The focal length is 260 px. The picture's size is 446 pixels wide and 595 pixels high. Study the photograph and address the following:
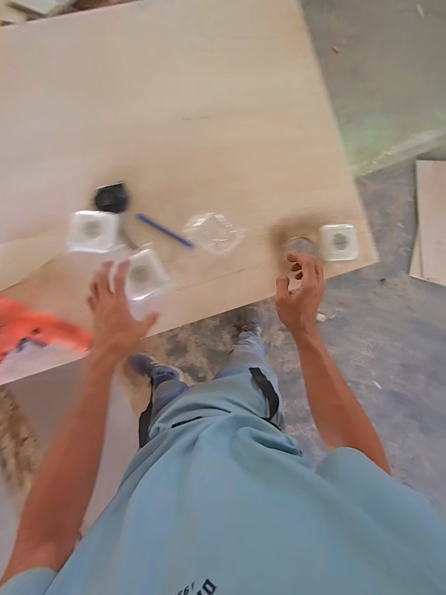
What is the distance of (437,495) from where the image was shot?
1.411m

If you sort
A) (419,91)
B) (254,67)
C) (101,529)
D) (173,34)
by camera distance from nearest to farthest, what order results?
(101,529), (173,34), (254,67), (419,91)

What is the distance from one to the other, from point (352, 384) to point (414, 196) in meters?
1.126

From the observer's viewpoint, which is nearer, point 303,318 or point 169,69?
point 303,318

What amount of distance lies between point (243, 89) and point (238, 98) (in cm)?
1.9

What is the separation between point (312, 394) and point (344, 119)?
5.090 ft

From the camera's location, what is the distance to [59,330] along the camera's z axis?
485mm

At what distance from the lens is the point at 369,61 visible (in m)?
1.484

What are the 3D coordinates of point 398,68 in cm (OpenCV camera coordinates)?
(96.6, -125.9, 140.8)

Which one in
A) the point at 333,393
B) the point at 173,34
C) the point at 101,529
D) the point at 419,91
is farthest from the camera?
the point at 419,91

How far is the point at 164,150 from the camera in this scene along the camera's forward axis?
575 mm

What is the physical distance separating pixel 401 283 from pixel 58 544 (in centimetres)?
170.2

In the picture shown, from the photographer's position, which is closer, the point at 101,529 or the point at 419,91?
the point at 101,529

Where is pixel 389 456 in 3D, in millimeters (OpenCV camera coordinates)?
(913, 872, 1402)

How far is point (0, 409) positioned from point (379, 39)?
242.8cm

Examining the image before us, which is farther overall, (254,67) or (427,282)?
(427,282)

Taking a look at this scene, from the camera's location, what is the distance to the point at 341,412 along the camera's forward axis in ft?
1.313

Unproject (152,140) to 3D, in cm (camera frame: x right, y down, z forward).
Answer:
(-15.3, -33.9, 55.3)

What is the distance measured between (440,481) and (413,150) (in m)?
1.866

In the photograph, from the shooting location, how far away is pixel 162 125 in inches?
21.83

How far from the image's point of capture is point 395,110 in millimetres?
1468

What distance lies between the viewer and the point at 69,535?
0.328 metres

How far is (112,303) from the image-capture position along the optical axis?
0.415m
